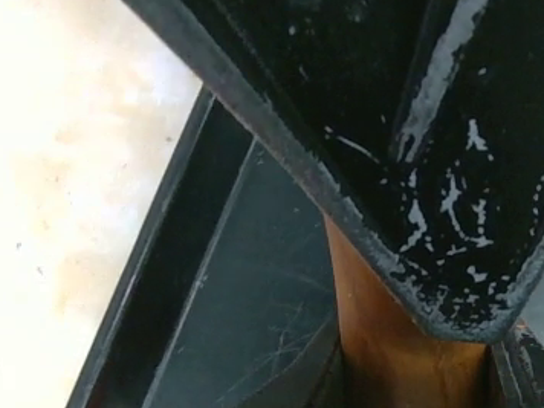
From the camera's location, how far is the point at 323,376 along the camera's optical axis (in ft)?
0.34

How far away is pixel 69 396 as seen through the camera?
0.23 metres

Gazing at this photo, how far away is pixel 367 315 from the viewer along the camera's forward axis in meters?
0.11

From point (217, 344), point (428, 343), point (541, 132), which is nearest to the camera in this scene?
point (541, 132)

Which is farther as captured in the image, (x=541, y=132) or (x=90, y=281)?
(x=90, y=281)

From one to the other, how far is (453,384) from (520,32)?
0.07 metres

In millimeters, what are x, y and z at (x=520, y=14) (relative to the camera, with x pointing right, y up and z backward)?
(24, 19, -61)

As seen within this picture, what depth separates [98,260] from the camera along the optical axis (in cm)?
25.8

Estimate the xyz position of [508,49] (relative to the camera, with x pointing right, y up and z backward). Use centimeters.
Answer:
(2.3, 1.6, -6.4)

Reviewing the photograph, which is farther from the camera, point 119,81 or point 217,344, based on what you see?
point 119,81

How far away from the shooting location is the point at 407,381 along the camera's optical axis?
0.11 m

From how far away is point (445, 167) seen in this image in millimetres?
72

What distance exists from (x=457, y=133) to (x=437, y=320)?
28 mm

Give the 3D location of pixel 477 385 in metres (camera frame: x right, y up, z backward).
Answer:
(0.037, -0.033, -0.114)

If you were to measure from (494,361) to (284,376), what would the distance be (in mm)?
36

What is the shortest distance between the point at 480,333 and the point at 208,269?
167 millimetres

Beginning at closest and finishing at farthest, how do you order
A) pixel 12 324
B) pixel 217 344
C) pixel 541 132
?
pixel 541 132 → pixel 217 344 → pixel 12 324

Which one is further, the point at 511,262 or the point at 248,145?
the point at 248,145

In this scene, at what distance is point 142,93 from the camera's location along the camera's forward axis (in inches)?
10.39

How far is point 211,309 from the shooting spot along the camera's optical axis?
0.24 metres

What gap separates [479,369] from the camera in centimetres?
11.2

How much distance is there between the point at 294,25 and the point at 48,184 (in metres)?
0.22
